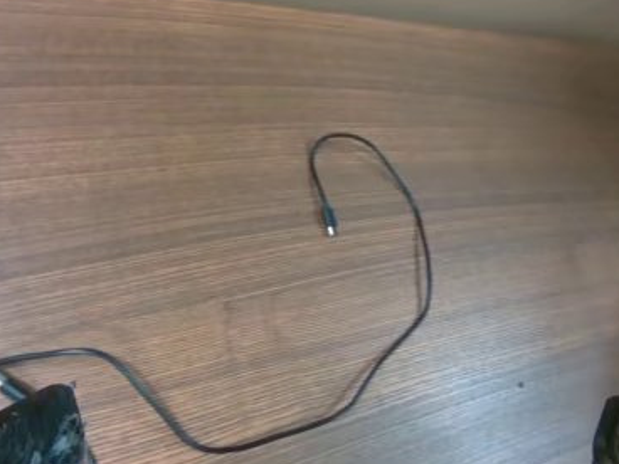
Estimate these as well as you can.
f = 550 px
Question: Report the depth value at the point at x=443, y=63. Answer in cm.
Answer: 60 cm or so.

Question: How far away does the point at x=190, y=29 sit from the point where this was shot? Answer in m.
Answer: About 0.48 m from the camera.

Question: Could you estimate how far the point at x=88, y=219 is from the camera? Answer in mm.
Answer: Estimated at 381 mm.

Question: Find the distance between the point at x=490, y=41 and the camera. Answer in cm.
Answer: 65 cm or so.

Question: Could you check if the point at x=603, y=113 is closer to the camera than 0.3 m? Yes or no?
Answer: no

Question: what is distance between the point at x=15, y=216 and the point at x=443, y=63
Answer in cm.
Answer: I'd say 45 cm.

